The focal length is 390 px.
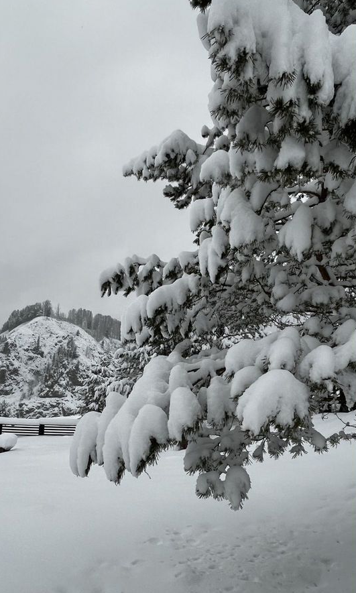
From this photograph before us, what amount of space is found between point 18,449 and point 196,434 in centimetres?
1453

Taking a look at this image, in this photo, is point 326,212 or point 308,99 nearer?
point 308,99

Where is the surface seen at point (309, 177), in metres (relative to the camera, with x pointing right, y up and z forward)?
(0.79, 0.72, 2.36)

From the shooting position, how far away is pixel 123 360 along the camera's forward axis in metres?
19.7

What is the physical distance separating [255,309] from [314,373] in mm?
2647

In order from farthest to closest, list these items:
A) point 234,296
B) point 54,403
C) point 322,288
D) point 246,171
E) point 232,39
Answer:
point 54,403, point 234,296, point 322,288, point 246,171, point 232,39

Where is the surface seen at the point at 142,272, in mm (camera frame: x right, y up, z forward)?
(-371, 252, 4094)

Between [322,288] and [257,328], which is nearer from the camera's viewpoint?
[322,288]

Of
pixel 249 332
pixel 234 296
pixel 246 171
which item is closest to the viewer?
pixel 246 171

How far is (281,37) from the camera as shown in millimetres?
1868

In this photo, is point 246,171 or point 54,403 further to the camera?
point 54,403

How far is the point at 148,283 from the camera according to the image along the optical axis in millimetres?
4153

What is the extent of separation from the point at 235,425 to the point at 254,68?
7.51ft

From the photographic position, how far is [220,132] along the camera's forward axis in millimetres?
4268

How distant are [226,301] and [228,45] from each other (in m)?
2.79

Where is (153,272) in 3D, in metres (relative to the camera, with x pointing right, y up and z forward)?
(-0.25, 0.25, 4.12)

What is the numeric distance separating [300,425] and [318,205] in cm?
185

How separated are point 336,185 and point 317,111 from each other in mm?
762

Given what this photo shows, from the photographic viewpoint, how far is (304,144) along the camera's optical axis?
2154 mm

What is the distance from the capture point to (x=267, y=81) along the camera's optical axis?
202 cm

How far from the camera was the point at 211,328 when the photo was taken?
14.0 feet

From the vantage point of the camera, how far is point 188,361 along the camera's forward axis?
340 cm

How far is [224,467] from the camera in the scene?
3141mm
